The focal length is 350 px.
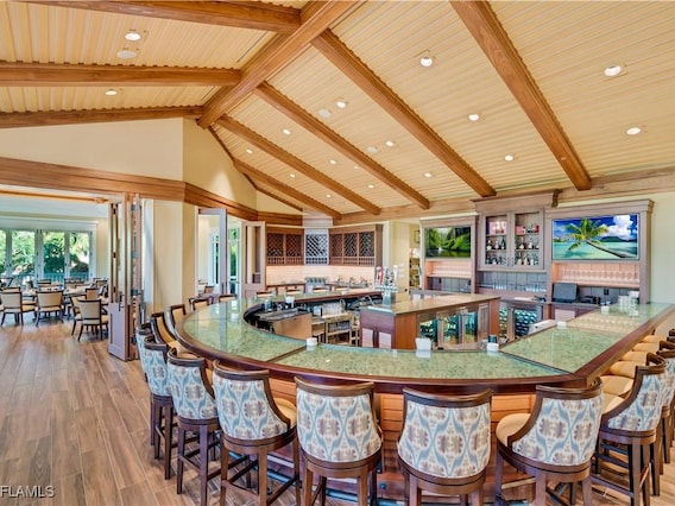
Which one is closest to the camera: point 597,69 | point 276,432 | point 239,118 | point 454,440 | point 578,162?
point 454,440

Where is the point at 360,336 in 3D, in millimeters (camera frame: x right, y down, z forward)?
(336, 1180, 4963)

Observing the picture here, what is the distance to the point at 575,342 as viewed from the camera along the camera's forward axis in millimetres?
2886

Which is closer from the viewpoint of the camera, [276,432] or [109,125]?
[276,432]

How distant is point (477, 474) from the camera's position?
172 centimetres

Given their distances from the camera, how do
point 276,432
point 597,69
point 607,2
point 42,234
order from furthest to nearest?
1. point 42,234
2. point 597,69
3. point 607,2
4. point 276,432

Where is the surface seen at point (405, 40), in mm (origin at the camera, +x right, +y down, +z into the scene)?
(810, -2492, 4116)

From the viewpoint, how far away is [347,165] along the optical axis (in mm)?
7896

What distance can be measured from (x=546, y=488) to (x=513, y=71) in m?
4.07

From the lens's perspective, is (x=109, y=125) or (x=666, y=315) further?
(x=109, y=125)

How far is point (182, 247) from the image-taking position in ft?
23.0

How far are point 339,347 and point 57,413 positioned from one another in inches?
131

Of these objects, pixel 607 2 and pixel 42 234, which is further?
pixel 42 234

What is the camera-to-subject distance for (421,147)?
6.45m

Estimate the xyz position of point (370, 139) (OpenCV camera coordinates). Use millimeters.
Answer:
(615, -2094, 6494)

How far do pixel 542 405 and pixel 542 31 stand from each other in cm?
379

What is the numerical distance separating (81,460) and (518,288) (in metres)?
7.37

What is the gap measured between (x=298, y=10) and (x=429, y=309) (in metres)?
3.95

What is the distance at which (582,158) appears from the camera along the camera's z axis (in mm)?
5690

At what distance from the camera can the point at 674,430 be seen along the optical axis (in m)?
3.38

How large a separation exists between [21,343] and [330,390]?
26.0 ft

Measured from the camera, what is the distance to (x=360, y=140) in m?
6.63

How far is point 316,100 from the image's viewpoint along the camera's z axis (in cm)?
575
